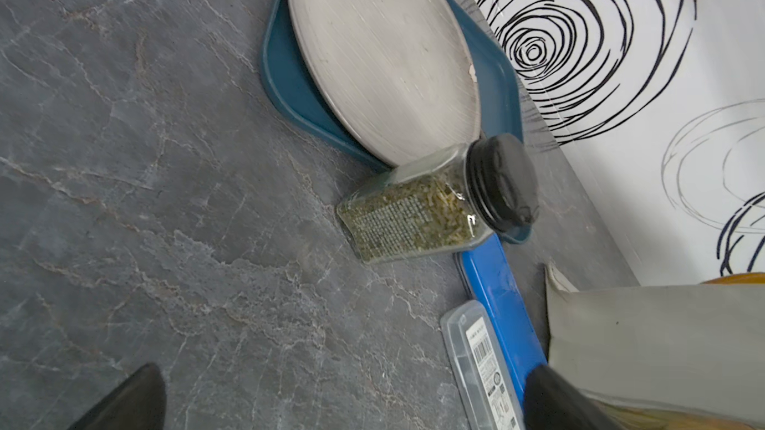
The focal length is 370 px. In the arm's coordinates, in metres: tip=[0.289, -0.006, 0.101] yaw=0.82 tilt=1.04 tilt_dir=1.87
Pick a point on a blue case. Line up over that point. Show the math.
Blue case: pixel (484, 264)
Going straight down, the gripper lands at: (203, 353)
Gap right in the picture: about 0.210 m
Gap up in the picture: about 0.052 m
Picture right, in the arm's axes = (cos(yaw), sin(yaw)) = (cos(0.82), sin(0.82)) = (0.682, 0.731)
Picture up, in the arm's axes = (-sin(yaw), cos(yaw)) = (-0.731, 0.682)
Move = gap right * picture right + gap up * picture up = 0.210 * (0.682, 0.731) + 0.052 * (-0.731, 0.682) = (0.105, 0.189) m
New position = tip + move = (0.289, -0.006) + (0.105, 0.189) = (0.394, 0.183) m
Length of the move = sqrt(0.105^2 + 0.189^2) = 0.216 m
Lined up before moving (within 0.02 m)? 0.216 >= 0.02, so no
